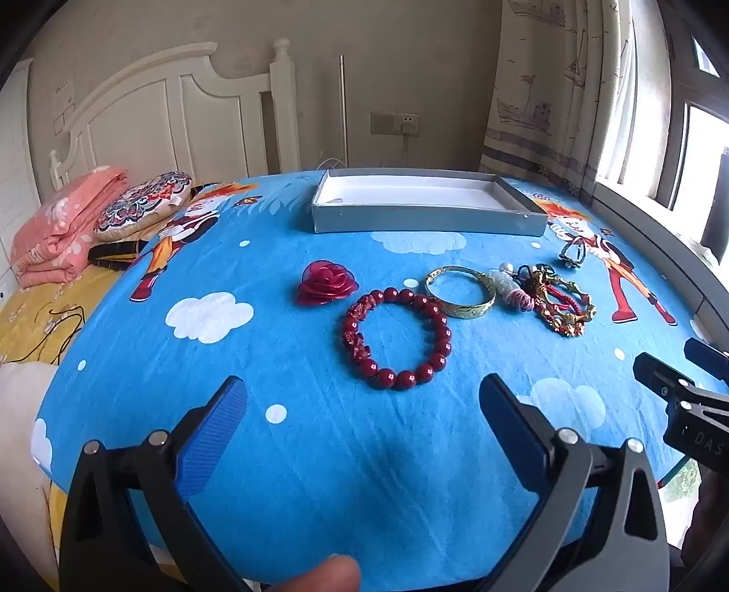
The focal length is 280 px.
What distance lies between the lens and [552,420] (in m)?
0.132

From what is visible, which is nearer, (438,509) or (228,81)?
(438,509)

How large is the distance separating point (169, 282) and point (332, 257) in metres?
0.179

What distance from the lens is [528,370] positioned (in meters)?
0.162

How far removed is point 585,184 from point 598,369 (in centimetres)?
51.9

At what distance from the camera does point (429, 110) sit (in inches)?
32.58

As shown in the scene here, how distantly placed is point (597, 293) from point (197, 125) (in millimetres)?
1221

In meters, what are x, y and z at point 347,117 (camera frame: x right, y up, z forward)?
(-0.053, 0.648, 0.848)

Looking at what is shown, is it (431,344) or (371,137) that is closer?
(431,344)

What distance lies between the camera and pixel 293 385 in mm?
162

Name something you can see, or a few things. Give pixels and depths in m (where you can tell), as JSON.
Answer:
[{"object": "silver ring", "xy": [572, 253]}, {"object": "red rose ornament", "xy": [326, 283], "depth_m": 0.208}, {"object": "blue cartoon sheet", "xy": [318, 437], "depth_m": 0.136}, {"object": "patterned cushion", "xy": [141, 205], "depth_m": 0.566}, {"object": "red bead bracelet", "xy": [397, 338]}, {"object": "white headboard", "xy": [173, 109], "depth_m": 0.709}]

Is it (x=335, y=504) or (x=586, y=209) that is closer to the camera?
(x=335, y=504)

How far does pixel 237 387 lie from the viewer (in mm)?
102

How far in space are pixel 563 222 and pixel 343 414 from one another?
43.4 cm

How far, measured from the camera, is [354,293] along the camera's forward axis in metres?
0.226

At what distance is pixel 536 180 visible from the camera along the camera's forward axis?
0.643 metres

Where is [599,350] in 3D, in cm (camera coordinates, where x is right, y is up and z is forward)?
(19.4, -4.2, 16.7)

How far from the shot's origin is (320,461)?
0.125 m
